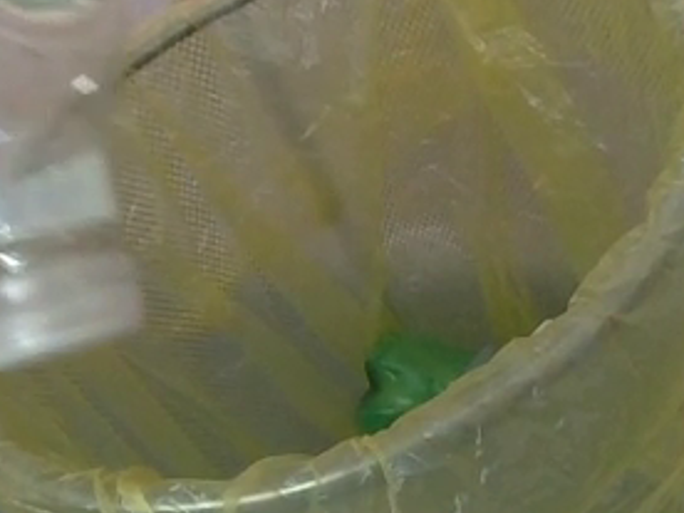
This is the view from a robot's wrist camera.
the green bottle @ (x=412, y=370) or the point at (x=682, y=360) in front: The point at (x=682, y=360)
estimated depth of the bin @ (x=623, y=278): 22.3 centimeters
the point at (x=682, y=360) → the point at (x=504, y=281) length: 24.6 centimeters
lens-to-point at (x=164, y=187) distance: 42.1 centimeters
distant one of the point at (x=338, y=328), the point at (x=162, y=8): The point at (x=162, y=8)
